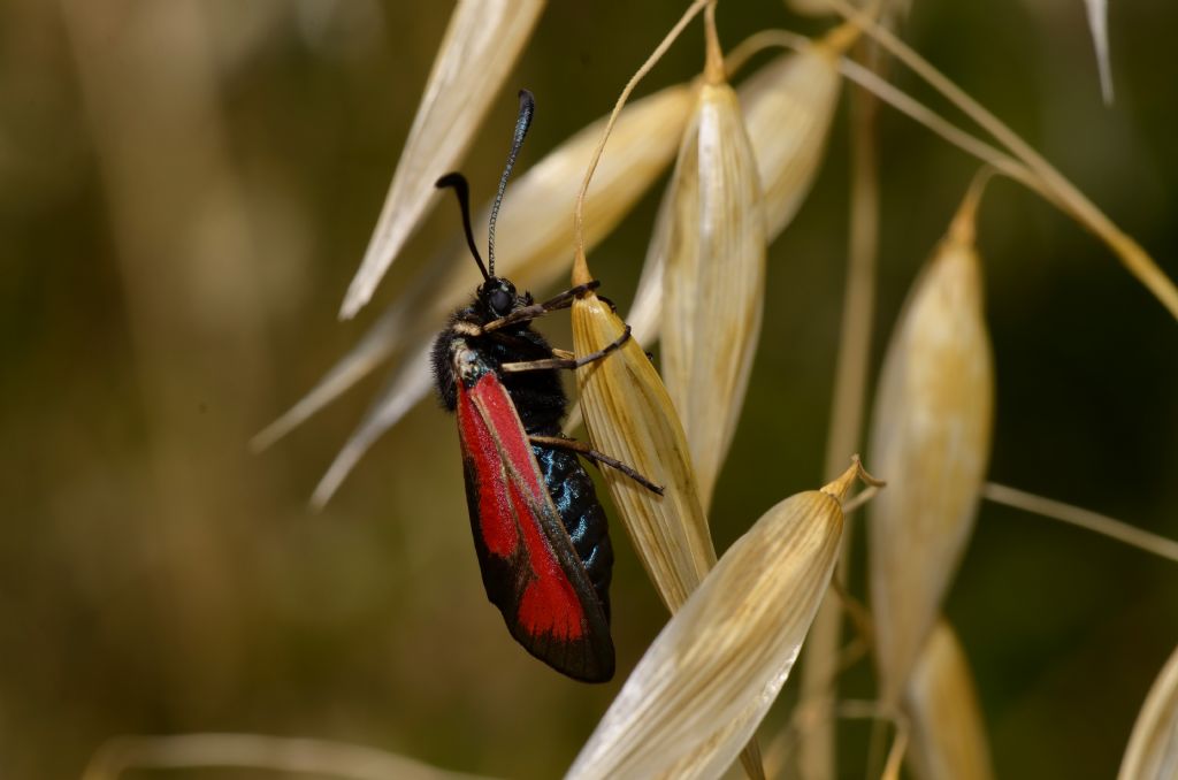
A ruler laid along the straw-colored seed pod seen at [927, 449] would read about 2.1 centimeters.
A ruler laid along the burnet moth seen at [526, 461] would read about 2.3 centimeters.
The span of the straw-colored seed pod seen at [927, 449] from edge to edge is 0.5 centimeters.
